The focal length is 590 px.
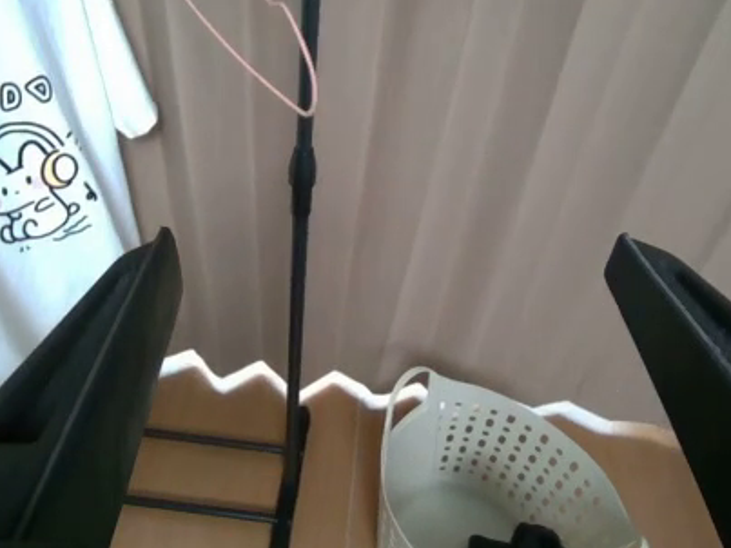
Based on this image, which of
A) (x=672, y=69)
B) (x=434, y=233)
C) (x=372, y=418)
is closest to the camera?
(x=672, y=69)

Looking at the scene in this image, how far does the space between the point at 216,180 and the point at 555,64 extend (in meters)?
0.608

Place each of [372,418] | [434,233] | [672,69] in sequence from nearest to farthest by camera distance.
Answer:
[672,69]
[434,233]
[372,418]

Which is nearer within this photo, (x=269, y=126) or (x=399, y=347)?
(x=269, y=126)

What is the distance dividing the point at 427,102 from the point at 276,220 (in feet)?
1.287

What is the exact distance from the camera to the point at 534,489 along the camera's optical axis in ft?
3.959

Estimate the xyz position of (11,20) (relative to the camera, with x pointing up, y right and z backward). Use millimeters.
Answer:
(302, -421, -696)

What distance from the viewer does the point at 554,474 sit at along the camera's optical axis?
114.8 centimetres

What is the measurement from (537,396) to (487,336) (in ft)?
0.942

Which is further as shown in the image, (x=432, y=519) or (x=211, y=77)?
(x=432, y=519)

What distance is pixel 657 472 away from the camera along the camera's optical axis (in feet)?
4.803

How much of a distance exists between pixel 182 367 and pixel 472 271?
786 mm

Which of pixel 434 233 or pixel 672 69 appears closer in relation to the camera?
pixel 672 69

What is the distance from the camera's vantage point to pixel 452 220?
1125 mm

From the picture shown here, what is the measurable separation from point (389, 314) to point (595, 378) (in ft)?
1.792

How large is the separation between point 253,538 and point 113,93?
0.895 meters

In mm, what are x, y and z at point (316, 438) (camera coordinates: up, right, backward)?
(-393, -114, -1408)

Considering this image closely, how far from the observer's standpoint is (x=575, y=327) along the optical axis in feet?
4.292

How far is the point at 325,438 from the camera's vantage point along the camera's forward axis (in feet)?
4.630

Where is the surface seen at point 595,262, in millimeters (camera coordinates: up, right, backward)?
(23, 457, -1171)

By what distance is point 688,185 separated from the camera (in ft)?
3.380

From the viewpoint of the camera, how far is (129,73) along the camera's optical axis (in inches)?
34.84

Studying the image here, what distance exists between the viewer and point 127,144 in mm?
1013
